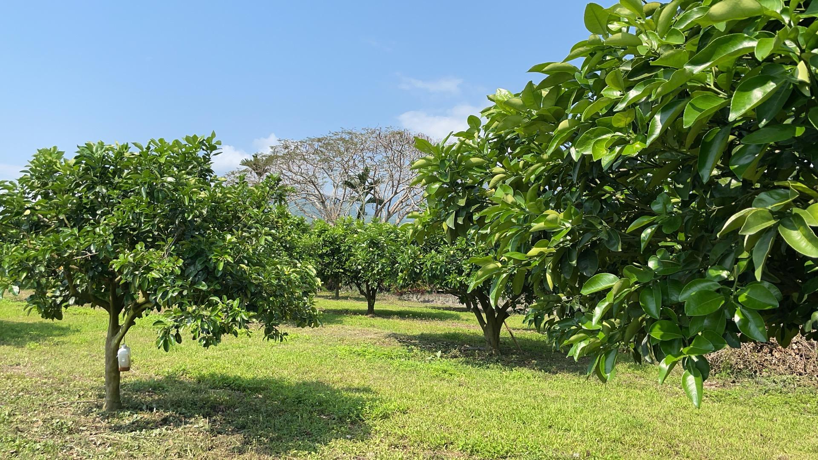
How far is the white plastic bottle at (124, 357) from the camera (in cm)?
528.5
